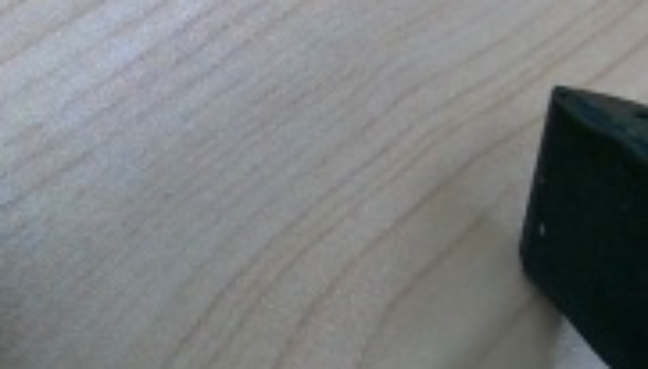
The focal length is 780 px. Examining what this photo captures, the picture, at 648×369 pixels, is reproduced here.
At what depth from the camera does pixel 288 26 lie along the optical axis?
11.7 centimetres

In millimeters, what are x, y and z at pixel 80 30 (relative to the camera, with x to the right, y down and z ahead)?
(-36, -23, 110)

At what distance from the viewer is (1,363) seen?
0.091 metres

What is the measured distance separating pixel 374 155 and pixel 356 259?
1.5cm

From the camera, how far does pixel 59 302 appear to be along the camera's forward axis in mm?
95

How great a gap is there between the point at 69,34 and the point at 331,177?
0.142 feet

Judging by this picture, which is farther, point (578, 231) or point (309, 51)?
point (309, 51)

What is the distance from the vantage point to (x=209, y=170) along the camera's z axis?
0.348 ft

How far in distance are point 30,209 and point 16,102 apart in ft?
0.054

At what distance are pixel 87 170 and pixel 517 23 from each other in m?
0.068

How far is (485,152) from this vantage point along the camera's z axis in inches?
4.53

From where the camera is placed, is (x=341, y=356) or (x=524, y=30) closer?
(x=341, y=356)

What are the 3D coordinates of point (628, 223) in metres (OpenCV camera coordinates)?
(0.028, 0.004, 0.081)

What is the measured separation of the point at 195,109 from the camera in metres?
0.109

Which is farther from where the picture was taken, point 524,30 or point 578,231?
point 524,30

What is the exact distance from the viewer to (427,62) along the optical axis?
11.9cm

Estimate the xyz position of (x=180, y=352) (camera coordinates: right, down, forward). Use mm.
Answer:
(-18, 21, 96)

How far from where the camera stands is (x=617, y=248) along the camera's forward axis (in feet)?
0.273

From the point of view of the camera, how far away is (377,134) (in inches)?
4.45

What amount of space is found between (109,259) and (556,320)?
0.058 metres
